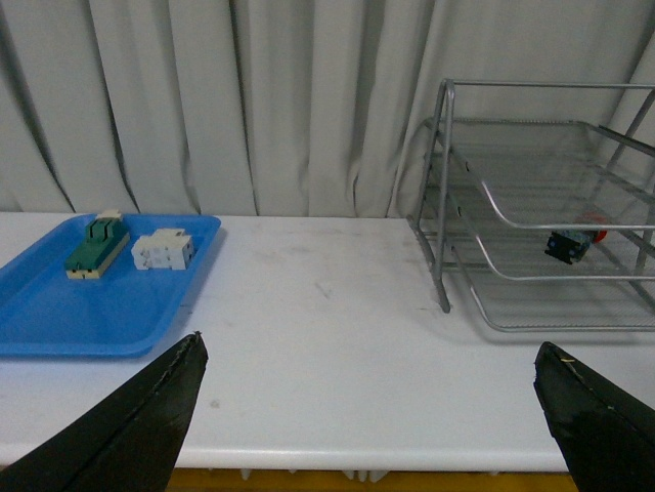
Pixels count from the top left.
Question: What is the true length of the green-and-cream switch at (97, 247), not its size in pixels? Roughly is fine. Write numbers in words.
Answer: twelve centimetres

Question: What's the white block at (162, 251)'s width? Roughly is fine. Write numbers in words.
Answer: eight centimetres

Question: Planning a pinch grasp on the green-and-cream switch at (97, 247): how wide is it? Roughly is fine. Write numbers in words.
Answer: six centimetres

Question: At what distance from the camera does the green-and-cream switch at (97, 247) appear? Roughly is fine. Write numbers in words.
Answer: fifty-nine centimetres

Question: How far does the white block at (162, 251) sit from the green-and-cream switch at (97, 247)? Roughly is fine. Write numbers in words.
Answer: ten centimetres

Question: I'd like the distance from the camera to the white block at (162, 251). Roughly is fine. Write numbers in words.
Answer: fifty-eight centimetres

